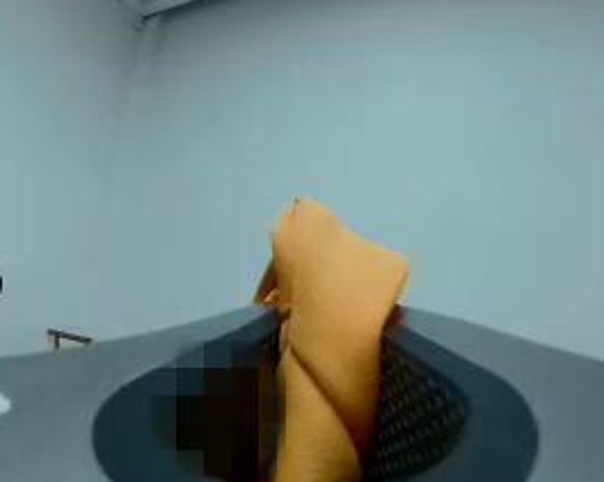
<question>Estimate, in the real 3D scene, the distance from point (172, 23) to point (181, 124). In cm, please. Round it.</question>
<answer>77 centimetres</answer>
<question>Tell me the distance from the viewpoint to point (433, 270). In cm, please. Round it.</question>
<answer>125 centimetres</answer>
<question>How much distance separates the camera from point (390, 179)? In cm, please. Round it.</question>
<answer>131 centimetres</answer>
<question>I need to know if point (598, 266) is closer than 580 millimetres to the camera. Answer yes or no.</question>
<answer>no</answer>
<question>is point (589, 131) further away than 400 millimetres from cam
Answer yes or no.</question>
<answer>yes</answer>
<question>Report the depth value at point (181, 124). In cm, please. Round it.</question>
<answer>173 centimetres</answer>
